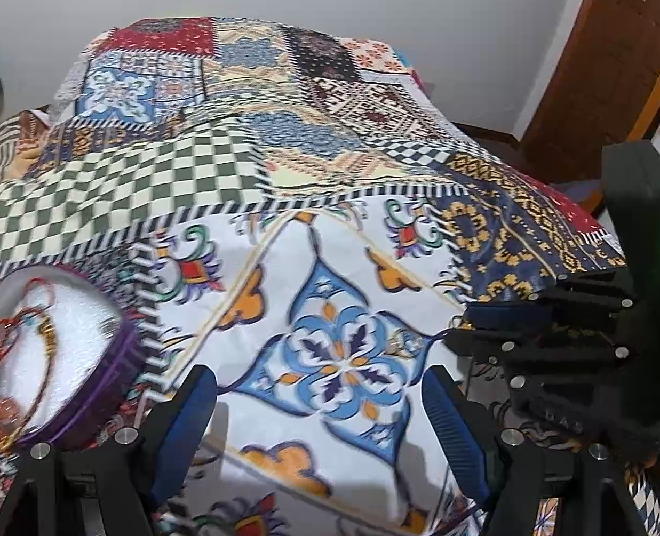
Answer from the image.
Q: In terms of distance to the camera, which is greater: the point at (257, 169) or the point at (136, 229)? Use a full sentence.
A: Between the point at (136, 229) and the point at (257, 169), the one that lies farther from the camera is the point at (257, 169).
Q: Does the camera see the point at (54, 297) from a shorter distance than the point at (561, 415)? Return a boolean.
A: False
Q: Now find how far the point at (54, 297) is from the point at (257, 169). I need it in centimeters. Use a full sentence.
A: The actual distance between the point at (257, 169) and the point at (54, 297) is close to 16 centimetres.
Q: What is the depth value of the point at (476, 533) (centimeters)? Use a full sentence.
A: The camera's distance to the point at (476, 533) comes out to 11 centimetres.
